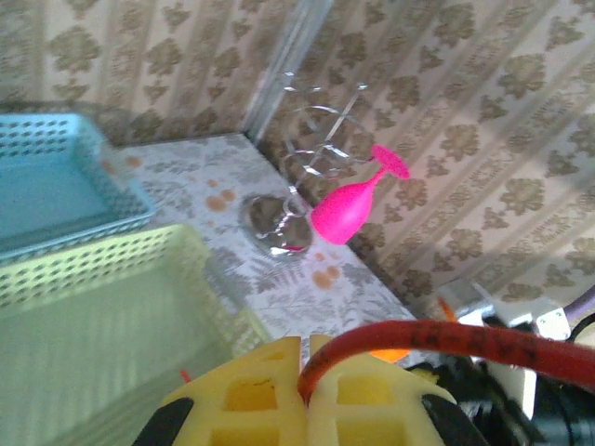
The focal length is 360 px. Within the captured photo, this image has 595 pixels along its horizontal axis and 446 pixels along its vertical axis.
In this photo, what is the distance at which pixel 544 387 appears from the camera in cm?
23.8

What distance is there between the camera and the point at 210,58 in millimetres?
668

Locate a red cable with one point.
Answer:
[446,339]

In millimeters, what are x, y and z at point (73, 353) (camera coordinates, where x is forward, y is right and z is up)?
(389, -246, -141)

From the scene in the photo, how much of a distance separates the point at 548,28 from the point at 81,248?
70.1 cm

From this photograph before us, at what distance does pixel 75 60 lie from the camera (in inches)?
19.77

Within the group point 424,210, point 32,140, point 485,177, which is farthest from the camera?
point 424,210

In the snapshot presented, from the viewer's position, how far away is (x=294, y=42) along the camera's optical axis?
76.0 cm

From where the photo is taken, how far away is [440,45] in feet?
2.046

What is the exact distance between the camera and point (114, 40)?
20.42 inches

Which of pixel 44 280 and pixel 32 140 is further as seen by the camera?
pixel 32 140

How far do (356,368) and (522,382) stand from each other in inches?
8.09

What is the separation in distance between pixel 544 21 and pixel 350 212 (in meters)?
0.404

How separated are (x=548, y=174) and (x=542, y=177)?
0.035ft

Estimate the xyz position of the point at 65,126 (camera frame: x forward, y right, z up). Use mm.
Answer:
(516, -339, 139)

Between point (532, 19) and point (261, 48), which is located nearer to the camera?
point (532, 19)

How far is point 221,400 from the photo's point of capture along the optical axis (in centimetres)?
6.5

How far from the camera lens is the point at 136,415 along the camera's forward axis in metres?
0.380
